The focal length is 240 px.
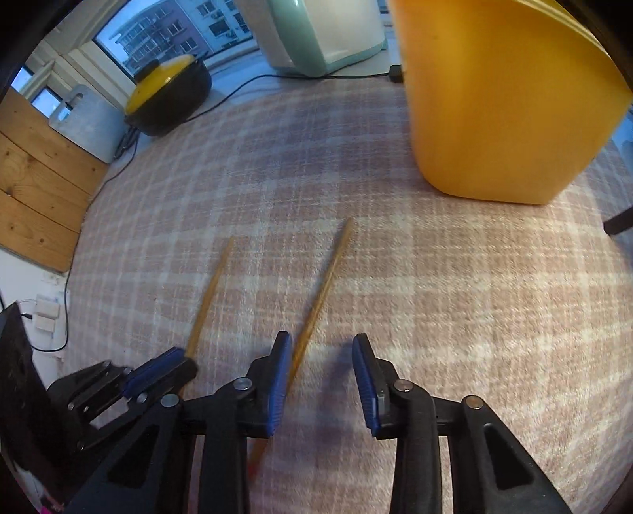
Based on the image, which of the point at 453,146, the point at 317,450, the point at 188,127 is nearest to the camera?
the point at 453,146

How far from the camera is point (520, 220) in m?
0.118

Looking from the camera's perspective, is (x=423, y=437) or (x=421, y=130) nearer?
(x=423, y=437)

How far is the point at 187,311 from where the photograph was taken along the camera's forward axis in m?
0.168

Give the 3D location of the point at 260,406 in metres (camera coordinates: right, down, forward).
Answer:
(-0.020, 0.044, 0.071)

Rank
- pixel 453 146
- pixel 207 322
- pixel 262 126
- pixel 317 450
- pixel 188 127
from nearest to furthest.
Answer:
pixel 453 146 < pixel 317 450 < pixel 207 322 < pixel 262 126 < pixel 188 127

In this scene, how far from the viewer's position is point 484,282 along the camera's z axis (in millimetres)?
117

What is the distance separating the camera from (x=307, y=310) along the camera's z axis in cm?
14.2

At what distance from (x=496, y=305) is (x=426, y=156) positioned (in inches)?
3.80

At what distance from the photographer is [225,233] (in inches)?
6.97

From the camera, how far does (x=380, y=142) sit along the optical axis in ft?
0.532

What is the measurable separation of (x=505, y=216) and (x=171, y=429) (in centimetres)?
20.0

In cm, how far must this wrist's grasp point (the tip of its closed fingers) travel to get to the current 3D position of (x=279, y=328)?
3.0

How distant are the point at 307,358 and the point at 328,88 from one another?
0.252 meters

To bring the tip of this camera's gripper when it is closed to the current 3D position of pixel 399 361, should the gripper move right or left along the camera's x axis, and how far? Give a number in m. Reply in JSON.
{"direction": "right", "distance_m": 0.042}

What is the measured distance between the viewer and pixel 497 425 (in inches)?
2.01

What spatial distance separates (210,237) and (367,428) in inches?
6.90

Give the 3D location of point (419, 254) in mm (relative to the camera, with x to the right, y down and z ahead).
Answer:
(58, -12, 133)

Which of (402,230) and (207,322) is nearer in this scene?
(402,230)

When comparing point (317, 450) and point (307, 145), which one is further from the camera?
point (307, 145)

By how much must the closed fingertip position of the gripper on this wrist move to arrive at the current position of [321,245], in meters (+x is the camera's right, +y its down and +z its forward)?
(0.000, -0.055, 0.022)

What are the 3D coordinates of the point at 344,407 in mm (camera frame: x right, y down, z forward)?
(14, 74, 121)

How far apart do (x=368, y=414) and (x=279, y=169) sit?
0.178 meters

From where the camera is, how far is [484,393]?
3.94 inches

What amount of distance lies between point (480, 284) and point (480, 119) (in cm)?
9.0

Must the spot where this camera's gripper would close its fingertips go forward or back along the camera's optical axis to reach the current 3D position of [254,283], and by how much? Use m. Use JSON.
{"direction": "forward", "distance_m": 0.028}

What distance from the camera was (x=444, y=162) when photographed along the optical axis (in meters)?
0.111
